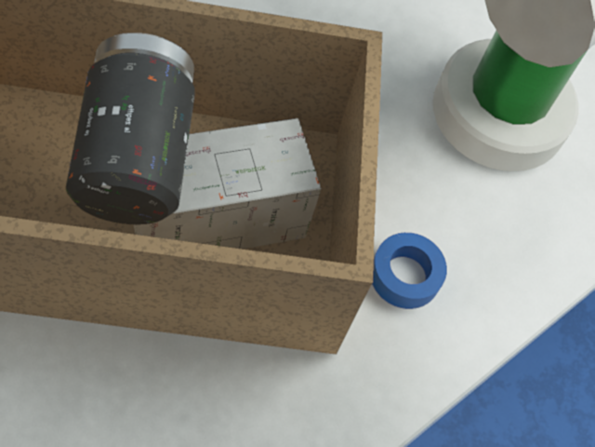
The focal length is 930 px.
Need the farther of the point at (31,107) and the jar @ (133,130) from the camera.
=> the point at (31,107)
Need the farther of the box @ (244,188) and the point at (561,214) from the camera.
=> the point at (561,214)
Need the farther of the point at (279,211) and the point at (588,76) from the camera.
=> the point at (588,76)
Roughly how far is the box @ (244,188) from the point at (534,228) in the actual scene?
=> roughly 0.254 m
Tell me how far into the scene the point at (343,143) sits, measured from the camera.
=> roughly 0.710 m
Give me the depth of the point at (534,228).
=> roughly 0.743 m
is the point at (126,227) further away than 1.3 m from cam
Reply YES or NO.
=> NO
